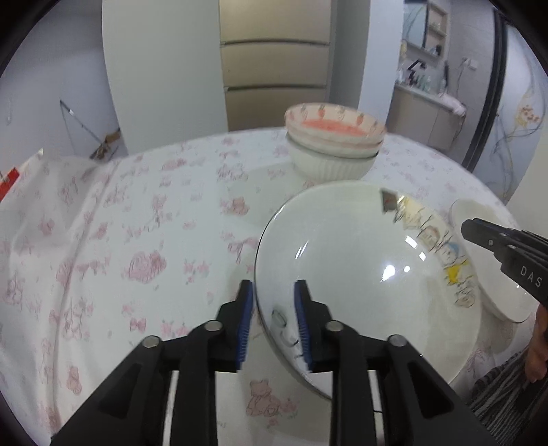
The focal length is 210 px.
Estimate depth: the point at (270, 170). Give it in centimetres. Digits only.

29.2

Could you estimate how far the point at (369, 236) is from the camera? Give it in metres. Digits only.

0.183

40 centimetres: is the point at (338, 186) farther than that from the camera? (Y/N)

N

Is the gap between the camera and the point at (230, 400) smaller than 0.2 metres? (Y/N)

Y

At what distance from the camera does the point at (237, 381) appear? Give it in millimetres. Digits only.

119

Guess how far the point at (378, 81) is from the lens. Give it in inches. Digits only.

35.3

